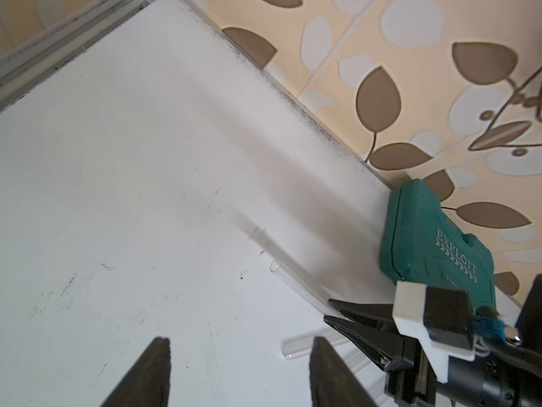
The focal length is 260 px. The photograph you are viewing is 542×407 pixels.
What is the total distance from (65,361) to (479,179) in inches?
26.23

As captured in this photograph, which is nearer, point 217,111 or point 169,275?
point 169,275

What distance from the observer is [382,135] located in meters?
0.520

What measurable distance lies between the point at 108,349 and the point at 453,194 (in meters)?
0.634

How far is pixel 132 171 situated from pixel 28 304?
150 mm

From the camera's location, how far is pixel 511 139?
0.458 m

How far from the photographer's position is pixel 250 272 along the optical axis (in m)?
0.324

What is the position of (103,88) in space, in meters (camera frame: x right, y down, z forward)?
(-0.203, -0.130, 0.291)

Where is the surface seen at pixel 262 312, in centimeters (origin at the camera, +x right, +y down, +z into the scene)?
(-1.2, 12.5, 31.7)

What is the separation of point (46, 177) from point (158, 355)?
0.828 feet

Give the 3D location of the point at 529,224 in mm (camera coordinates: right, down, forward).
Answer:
(494, 38, 565)

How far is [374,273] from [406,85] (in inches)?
11.41

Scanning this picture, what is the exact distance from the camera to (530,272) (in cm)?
65.4

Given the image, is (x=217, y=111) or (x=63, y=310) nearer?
(x=63, y=310)

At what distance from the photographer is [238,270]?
31.6 cm

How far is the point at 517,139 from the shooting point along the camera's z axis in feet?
1.494

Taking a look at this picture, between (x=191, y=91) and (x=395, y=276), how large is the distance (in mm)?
418

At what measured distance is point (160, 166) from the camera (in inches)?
11.86

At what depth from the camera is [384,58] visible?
1.388ft

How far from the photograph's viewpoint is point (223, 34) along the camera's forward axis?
459 millimetres

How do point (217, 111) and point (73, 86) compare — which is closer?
point (73, 86)

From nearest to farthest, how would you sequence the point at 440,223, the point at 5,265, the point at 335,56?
the point at 5,265 < the point at 335,56 < the point at 440,223

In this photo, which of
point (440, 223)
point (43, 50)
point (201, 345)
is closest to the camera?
point (201, 345)
